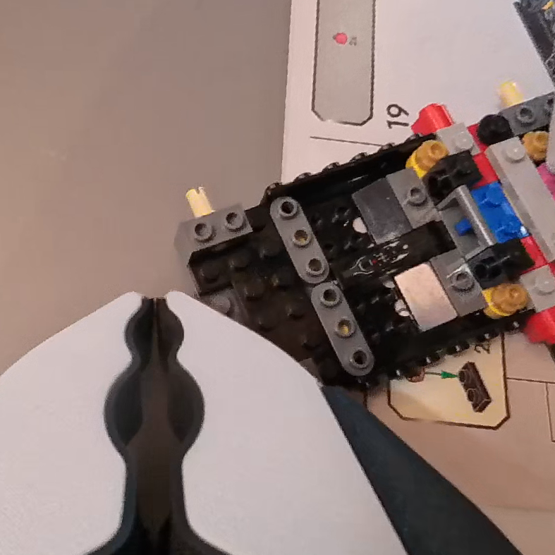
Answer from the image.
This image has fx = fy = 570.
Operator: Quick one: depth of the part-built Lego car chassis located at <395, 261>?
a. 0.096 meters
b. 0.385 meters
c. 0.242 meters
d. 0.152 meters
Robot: d
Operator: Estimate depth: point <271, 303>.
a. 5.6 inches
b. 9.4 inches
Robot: a
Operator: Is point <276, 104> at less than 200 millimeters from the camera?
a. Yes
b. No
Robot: a
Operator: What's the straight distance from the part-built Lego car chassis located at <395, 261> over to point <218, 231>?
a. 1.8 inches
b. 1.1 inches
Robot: a
